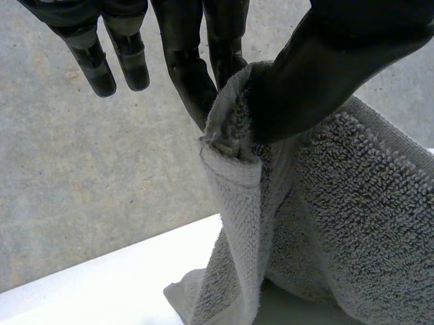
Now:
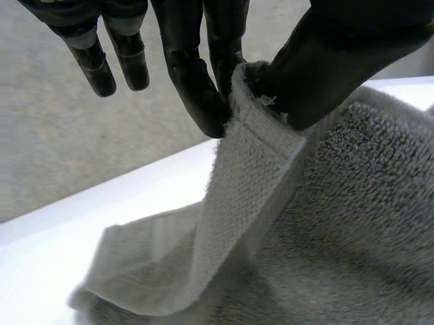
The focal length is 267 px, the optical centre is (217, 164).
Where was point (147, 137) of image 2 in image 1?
[174, 202]
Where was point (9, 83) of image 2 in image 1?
[56, 153]
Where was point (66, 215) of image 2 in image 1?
[86, 281]
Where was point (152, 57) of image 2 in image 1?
[184, 129]
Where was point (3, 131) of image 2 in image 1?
[44, 195]
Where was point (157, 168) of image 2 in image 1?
[180, 235]
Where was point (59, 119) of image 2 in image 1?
[94, 184]
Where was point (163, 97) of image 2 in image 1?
[191, 165]
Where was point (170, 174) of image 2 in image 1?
[191, 244]
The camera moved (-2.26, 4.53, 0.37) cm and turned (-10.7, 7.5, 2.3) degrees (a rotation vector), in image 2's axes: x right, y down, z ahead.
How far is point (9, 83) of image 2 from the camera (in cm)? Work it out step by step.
In image 1: (56, 153)
Lens distortion: small
Without the rotation = (56, 153) rotated by (10.7, -7.5, -2.3) degrees = (-2, 107)
Disparity in y = 107 - 83 = 24 px
Pixels from centre = 107 - 164 = -57 px
Depth = (focal length * move down - pixels from centre * move ahead) / disparity = (267 * 4.53 - (-57) * 0.37) / 24 = (1209.51 - (-21.09)) / 24 = 1230.6 / 24 = 51.3 cm
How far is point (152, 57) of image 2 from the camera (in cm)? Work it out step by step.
In image 1: (184, 129)
Lens distortion: small
Without the rotation = (184, 129) rotated by (10.7, -7.5, -2.3) degrees = (143, 77)
Disparity in y = 77 - 57 = 20 px
Pixels from centre = 77 - 164 = -87 px
Depth = (focal length * move down - pixels from centre * move ahead) / disparity = (267 * 4.53 - (-87) * 0.37) / 20 = (1209.51 - (-32.19)) / 20 = 1241.7 / 20 = 62.1 cm
